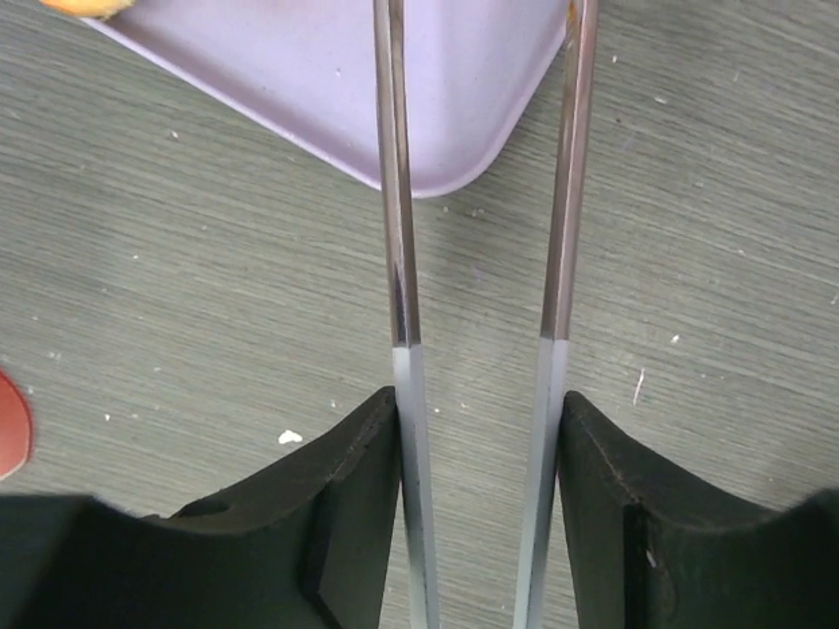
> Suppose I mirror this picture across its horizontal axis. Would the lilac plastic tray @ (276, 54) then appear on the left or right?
Left.
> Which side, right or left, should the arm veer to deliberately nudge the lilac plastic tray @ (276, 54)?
Left.
